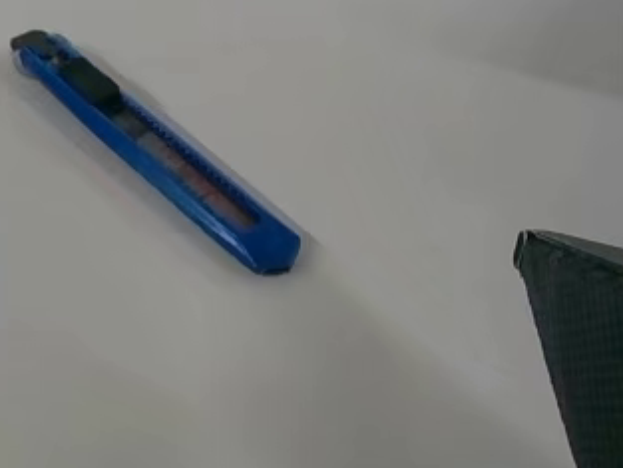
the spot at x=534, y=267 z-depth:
104mm
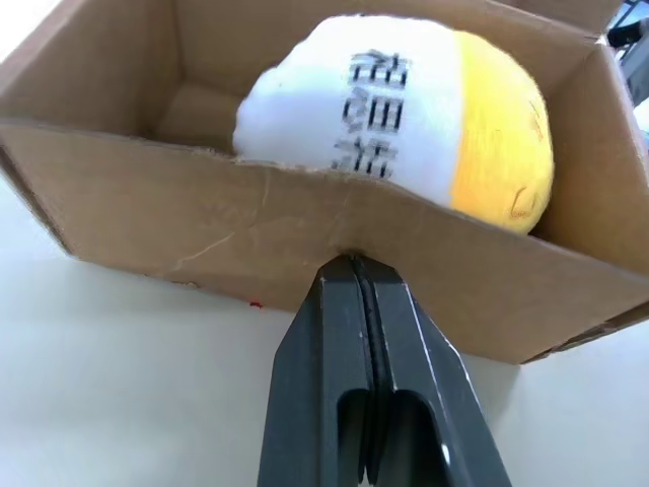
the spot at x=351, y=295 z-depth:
70mm
